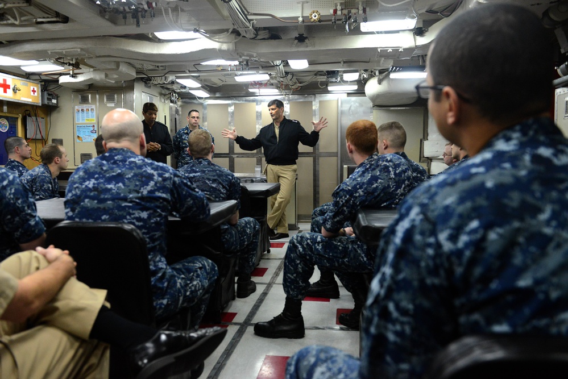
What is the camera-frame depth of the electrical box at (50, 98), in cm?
704.7
